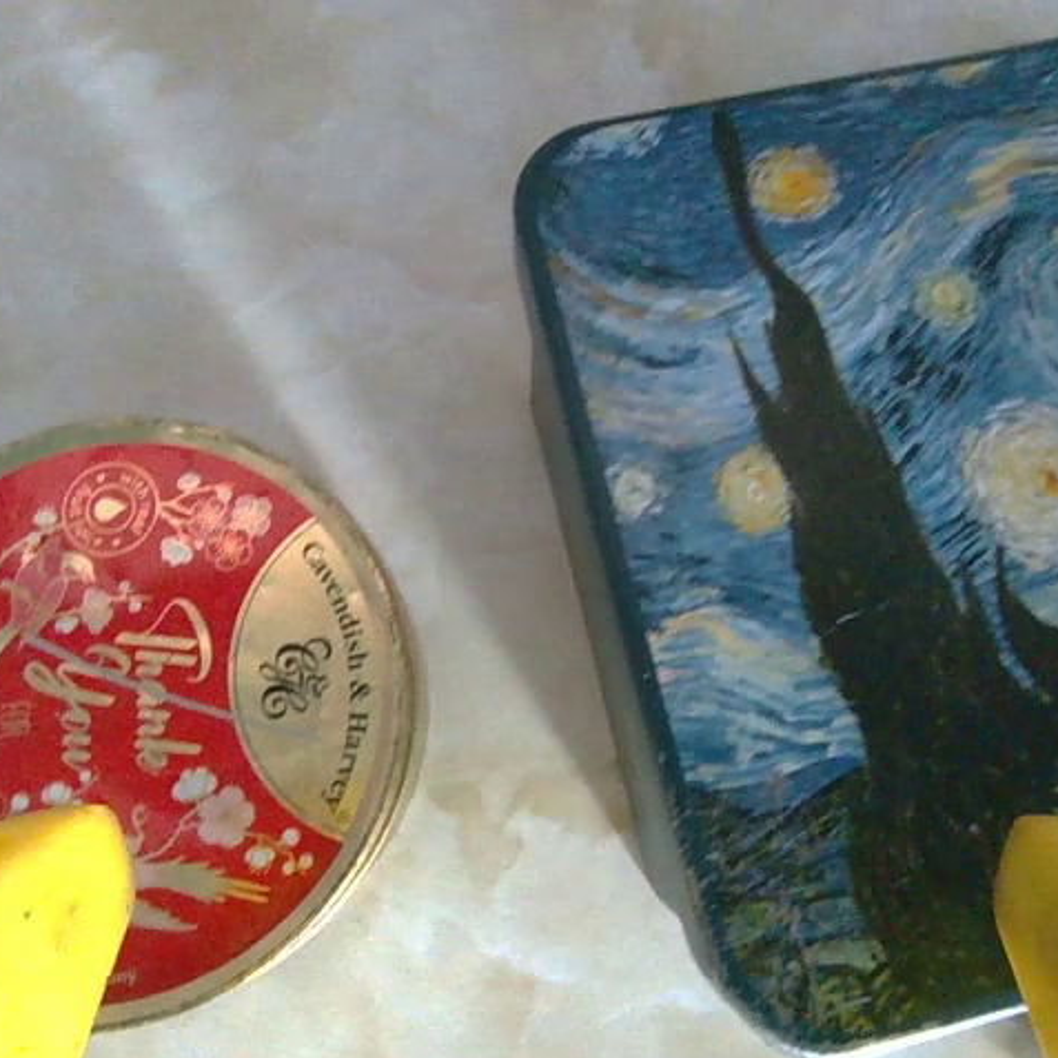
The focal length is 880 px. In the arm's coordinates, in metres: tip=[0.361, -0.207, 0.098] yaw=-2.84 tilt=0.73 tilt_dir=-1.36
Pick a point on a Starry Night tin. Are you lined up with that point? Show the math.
Starry Night tin: at (908, 364)
Spot straight below the gripper: (529, 821)
Error right in the picture ≈ 0.049 m
Error up in the picture ≈ 0.063 m
Picture right, in the arm's axes = (cos(yaw), sin(yaw)) = (cos(-2.84), sin(-2.84)) = (-0.955, -0.297)
Picture up, in the arm's axes = (-sin(yaw), cos(yaw)) = (0.297, -0.955)
Move = error right * picture right + error up * picture up = 0.049 * (-0.955, -0.297) + 0.063 * (0.297, -0.955) = (-0.028, -0.075) m
Target = tip + move = (0.361, -0.207) + (-0.028, -0.075) = (0.333, -0.282) m
Distance to move = sqrt((-0.028)^2 + (-0.075)^2) = 0.080 m
Lined up (within 0.02 m)? 0.080 >= 0.02, so no
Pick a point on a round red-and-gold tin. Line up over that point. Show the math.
Round red-and-gold tin: at (123, 615)
Spot straight below the gripper: (529, 821)
Error right in the picture ≈ -0.069 m
Error up in the picture ≈ 0.034 m
Picture right, in the arm's axes = (cos(yaw), sin(yaw)) = (cos(-2.84), sin(-2.84)) = (-0.955, -0.297)
Picture up, in the arm's axes = (-sin(yaw), cos(yaw)) = (0.297, -0.955)
Move = error right * picture right + error up * picture up = -0.069 * (-0.955, -0.297) + 0.034 * (0.297, -0.955) = (0.076, -0.012) m
Target = tip + move = (0.361, -0.207) + (0.076, -0.012) = (0.437, -0.219) m
Distance to move = sqrt(0.076^2 + (-0.012)^2) = 0.077 m
Lined up already (within 0.02 m)? 0.077 >= 0.02, so no
